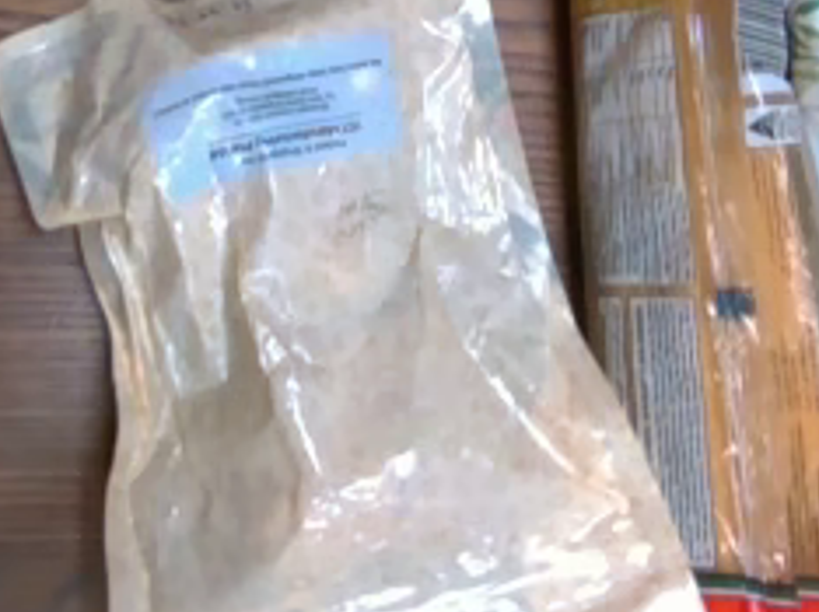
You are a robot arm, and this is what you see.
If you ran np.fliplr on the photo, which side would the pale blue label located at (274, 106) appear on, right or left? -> Right.
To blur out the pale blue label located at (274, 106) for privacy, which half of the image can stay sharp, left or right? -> Right.
